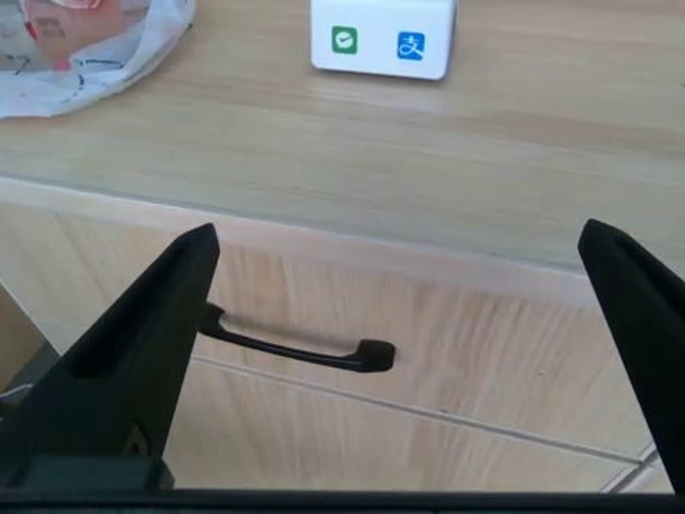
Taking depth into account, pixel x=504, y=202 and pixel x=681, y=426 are 19 cm apart.
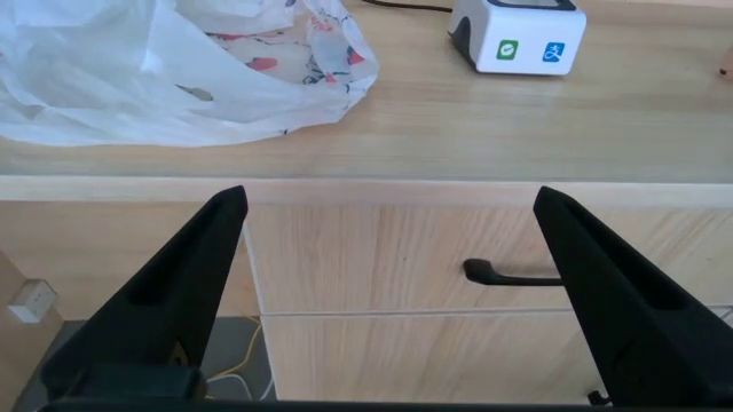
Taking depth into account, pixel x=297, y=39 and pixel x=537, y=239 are 28 cm apart.
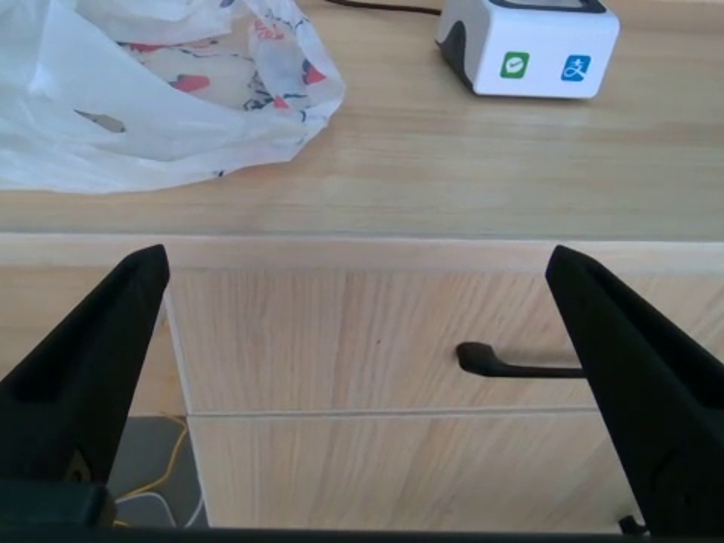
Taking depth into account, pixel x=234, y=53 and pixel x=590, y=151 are 25 cm apart.
